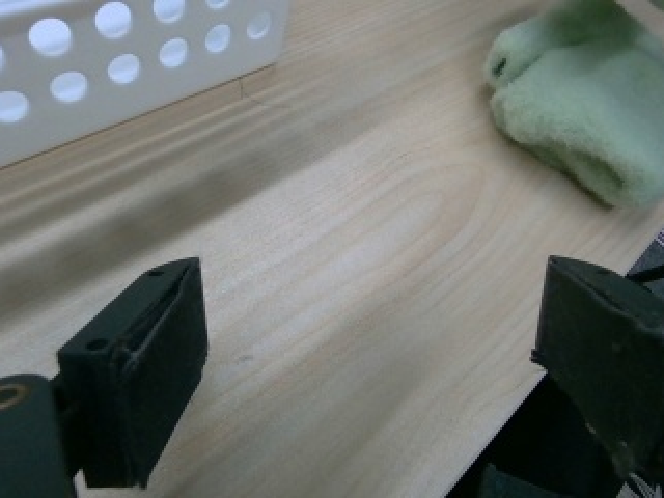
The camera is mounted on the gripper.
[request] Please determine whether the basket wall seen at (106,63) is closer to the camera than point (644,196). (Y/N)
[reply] Y.
